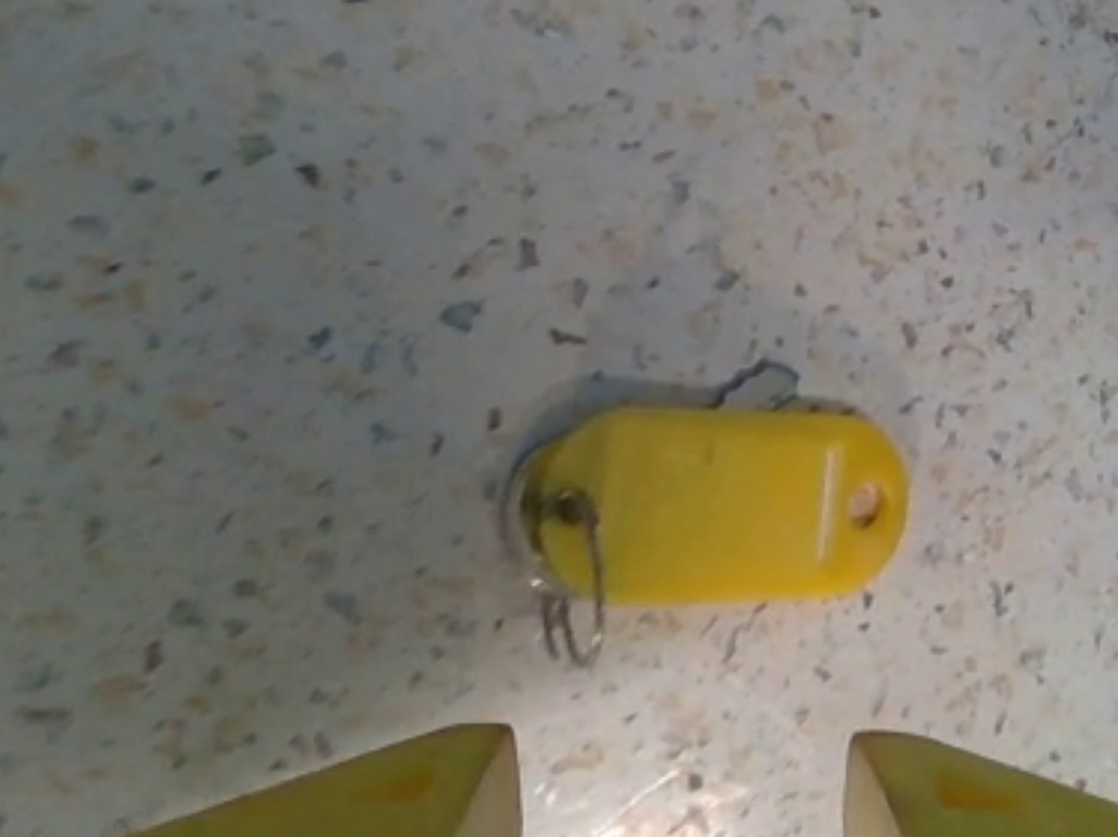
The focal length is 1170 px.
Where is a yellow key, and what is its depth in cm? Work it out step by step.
Location: (721, 506)
Edge pixels: (715, 411), (715, 602)
Size in pixels = 602 − 411 = 191 px
Physical size ≈ 2.2 cm
Distance from the camera = focal length × physical size ÷ size in pixels = 1170 × 2.2 ÷ 191 = 13.5 cm
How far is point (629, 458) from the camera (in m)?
0.127
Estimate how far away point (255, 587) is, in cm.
11.7
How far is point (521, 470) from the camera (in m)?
0.127
